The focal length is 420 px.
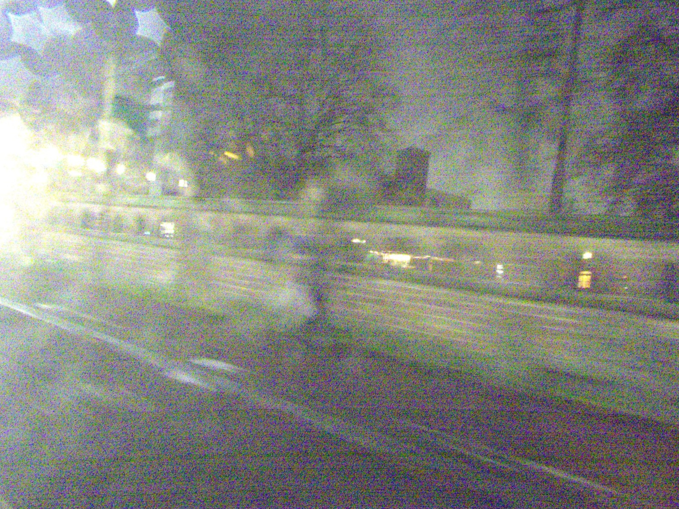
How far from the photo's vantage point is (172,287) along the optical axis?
9.29 meters

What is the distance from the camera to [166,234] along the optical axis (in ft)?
32.8

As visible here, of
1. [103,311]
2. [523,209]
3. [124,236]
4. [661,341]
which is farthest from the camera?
[124,236]

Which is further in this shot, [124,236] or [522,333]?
[124,236]

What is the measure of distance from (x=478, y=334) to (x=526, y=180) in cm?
212

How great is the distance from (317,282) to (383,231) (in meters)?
1.35

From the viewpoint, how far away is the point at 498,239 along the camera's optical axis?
18.8ft

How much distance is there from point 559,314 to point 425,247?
2030 millimetres

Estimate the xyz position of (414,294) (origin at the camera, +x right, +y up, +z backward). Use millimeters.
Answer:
(1155, -592, -6349)

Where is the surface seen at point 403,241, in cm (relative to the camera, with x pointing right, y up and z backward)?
(102, 20, -666)

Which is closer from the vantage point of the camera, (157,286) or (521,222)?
(521,222)

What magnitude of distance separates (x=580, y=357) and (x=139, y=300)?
8.56 metres

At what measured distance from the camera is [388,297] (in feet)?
21.6

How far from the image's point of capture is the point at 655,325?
4.73m

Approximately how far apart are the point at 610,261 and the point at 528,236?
38.8 inches

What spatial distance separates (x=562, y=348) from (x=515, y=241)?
1425 mm

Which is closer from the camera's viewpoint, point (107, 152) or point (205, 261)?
point (205, 261)

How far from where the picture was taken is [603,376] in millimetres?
4934

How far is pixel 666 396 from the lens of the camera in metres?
4.57

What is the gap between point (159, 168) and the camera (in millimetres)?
11140

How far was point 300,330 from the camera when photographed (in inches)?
253

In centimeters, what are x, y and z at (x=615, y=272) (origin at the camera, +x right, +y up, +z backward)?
(341, -21, -506)

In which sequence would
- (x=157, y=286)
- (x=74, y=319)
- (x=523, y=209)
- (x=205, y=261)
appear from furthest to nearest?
(x=157, y=286)
(x=205, y=261)
(x=74, y=319)
(x=523, y=209)
